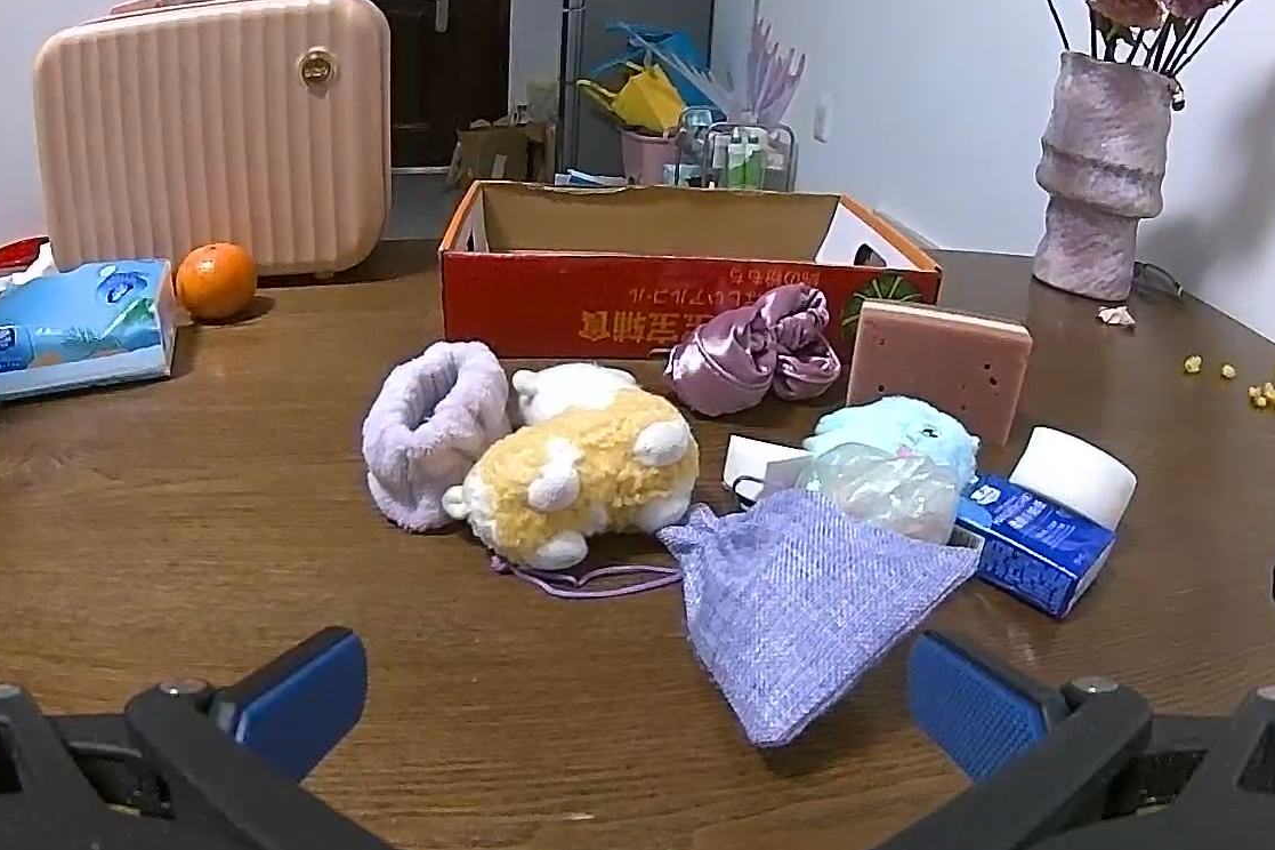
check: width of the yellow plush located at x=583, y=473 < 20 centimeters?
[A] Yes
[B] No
[A]
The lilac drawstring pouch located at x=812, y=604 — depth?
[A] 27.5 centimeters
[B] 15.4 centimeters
[A]
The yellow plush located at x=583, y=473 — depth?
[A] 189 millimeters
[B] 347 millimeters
[B]
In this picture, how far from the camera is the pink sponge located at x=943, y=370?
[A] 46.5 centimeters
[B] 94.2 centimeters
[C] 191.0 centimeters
[A]
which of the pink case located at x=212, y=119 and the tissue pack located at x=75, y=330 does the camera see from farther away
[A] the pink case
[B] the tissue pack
[A]
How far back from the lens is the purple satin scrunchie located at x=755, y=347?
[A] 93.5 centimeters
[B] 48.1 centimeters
[B]
